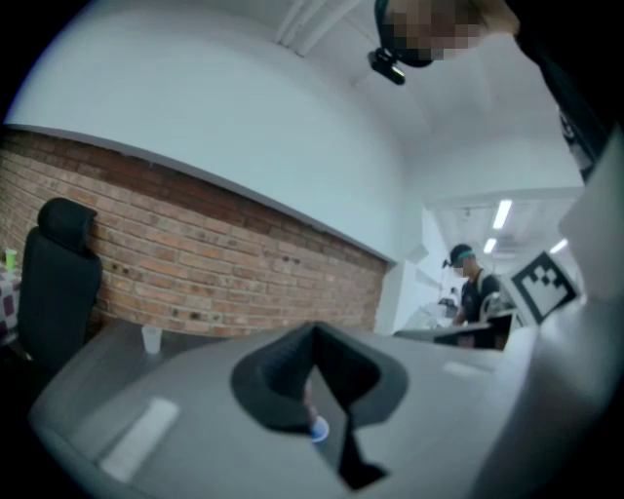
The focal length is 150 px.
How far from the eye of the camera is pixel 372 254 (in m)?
1.23

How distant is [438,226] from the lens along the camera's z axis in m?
2.67

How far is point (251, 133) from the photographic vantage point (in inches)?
19.90

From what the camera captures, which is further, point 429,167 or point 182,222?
point 429,167

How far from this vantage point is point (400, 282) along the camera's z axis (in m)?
1.23

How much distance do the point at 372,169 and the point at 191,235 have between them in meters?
1.26

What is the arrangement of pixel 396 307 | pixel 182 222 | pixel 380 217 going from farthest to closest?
pixel 396 307 → pixel 380 217 → pixel 182 222

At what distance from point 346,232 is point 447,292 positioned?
538.5cm

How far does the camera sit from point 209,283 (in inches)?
21.23

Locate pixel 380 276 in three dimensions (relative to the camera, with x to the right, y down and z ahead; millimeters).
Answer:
(649, 246, 1318)

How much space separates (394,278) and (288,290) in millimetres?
1048

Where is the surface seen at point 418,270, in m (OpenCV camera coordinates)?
(1.394, 0.262, 1.681)

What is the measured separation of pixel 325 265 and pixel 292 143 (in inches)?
27.73

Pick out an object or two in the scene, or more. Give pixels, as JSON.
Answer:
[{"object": "blue cup", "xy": [319, 430]}, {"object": "black chair", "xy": [58, 283]}]

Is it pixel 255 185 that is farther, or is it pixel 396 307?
pixel 396 307

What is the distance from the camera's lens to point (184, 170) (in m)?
0.41

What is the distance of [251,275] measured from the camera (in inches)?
25.52

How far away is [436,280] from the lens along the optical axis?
2461 millimetres
